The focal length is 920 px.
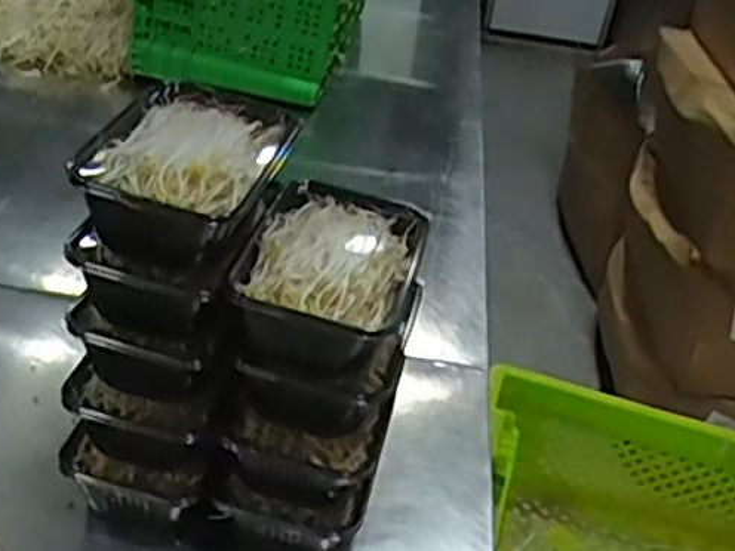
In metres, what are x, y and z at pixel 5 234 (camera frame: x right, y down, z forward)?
(-0.473, -0.053, 1.187)

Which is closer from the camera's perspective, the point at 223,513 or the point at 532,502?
the point at 223,513

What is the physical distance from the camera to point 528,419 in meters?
1.11

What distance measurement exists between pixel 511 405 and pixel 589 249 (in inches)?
56.47

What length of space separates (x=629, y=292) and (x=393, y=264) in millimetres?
1540

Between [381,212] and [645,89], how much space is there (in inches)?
63.27

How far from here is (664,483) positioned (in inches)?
43.89

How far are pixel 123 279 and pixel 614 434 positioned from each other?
68.9cm

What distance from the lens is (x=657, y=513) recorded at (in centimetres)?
113.1

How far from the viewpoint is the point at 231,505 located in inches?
28.67

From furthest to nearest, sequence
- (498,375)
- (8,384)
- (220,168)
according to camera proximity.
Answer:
(498,375) → (8,384) → (220,168)

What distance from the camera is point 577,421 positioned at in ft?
3.61

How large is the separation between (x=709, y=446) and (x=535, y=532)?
0.23m

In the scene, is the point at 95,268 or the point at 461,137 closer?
the point at 95,268

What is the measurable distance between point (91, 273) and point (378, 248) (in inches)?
8.16

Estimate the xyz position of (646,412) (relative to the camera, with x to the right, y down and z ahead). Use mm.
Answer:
(321, 158, 1080)

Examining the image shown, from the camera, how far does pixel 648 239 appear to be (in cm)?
196.0

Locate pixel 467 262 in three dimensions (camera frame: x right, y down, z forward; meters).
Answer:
(0.126, -0.016, 1.171)

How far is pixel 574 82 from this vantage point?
285.8cm

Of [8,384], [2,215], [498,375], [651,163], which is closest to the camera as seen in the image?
[8,384]

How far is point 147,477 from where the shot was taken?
74.5 centimetres

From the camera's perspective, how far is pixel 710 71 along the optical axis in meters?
1.88

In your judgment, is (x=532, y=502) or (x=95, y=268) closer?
(x=95, y=268)
